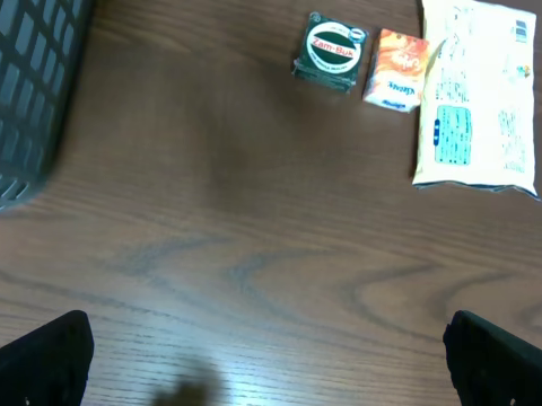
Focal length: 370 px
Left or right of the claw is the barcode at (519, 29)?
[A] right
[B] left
A
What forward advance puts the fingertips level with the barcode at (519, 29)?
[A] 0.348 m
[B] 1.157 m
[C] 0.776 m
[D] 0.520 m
A
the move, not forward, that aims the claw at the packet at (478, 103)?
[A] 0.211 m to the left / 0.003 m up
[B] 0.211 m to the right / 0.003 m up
B
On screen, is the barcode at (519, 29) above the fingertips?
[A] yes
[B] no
A
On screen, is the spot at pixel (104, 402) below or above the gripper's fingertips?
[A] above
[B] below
B
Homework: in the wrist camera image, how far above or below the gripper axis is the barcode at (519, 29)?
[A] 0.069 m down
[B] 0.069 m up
B
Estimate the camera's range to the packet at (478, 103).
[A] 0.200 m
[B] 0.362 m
B
